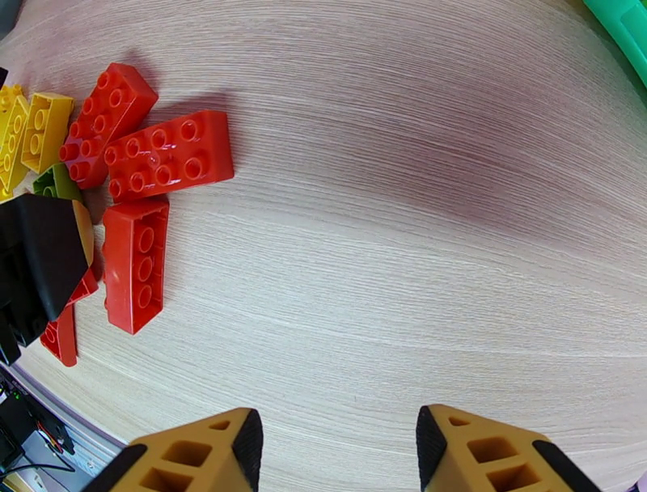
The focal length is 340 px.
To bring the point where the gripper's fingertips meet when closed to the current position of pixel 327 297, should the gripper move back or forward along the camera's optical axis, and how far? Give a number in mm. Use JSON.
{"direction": "forward", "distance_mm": 71}

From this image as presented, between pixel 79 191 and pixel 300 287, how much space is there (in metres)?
0.151

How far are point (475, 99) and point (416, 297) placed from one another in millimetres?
94

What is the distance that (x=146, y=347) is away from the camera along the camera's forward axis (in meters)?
0.189

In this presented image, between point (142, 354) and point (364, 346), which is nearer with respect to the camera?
point (364, 346)

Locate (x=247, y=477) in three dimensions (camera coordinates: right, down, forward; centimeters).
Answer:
(-2.3, 5.9, 7.3)

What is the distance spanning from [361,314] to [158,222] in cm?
11.0

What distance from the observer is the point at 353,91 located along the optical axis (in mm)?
132

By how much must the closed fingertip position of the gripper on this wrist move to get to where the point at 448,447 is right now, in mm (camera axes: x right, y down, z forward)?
(24, -5, -26)

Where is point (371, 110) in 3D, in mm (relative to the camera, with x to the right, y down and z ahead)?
(16, -60, 134)

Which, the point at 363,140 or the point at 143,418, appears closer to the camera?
the point at 363,140

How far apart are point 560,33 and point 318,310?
7.41 inches

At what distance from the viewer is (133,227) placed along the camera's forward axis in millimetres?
131

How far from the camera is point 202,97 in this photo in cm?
13.9

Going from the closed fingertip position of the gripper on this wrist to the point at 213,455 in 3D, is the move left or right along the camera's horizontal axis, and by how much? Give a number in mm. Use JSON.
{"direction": "left", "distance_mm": 29}

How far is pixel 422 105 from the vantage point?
5.12 inches

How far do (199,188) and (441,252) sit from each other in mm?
117

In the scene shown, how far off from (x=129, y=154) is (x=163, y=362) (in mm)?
131

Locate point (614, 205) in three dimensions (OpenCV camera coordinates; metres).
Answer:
(0.147, -0.025, 0.127)

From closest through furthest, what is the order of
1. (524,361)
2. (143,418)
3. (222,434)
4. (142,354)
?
1. (222,434)
2. (524,361)
3. (142,354)
4. (143,418)

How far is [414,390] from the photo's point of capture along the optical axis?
0.564ft

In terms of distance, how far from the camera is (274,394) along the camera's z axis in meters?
0.184

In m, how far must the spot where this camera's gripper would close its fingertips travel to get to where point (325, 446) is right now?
0.128

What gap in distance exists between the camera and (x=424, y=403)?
17.4cm

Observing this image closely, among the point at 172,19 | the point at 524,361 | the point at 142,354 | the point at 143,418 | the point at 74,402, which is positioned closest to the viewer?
the point at 172,19

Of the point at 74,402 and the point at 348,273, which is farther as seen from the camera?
the point at 74,402

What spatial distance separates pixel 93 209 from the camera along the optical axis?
16.5 cm
